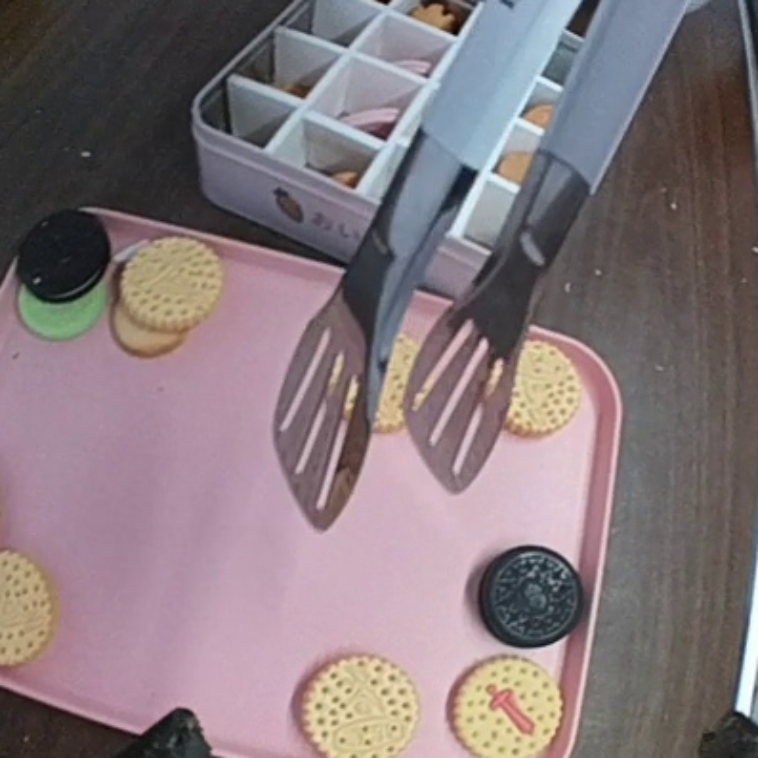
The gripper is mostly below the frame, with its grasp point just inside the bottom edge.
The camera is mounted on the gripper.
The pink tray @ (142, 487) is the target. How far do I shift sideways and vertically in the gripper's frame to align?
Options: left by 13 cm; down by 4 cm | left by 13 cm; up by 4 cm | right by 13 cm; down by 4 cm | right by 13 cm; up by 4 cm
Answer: left by 13 cm; down by 4 cm
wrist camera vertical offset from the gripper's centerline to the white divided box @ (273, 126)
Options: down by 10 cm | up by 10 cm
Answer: up by 10 cm
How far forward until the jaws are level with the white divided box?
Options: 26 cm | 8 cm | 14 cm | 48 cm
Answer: 26 cm
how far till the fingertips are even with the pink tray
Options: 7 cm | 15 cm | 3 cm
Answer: 15 cm
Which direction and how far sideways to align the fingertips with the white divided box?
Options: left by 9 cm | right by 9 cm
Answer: left by 9 cm
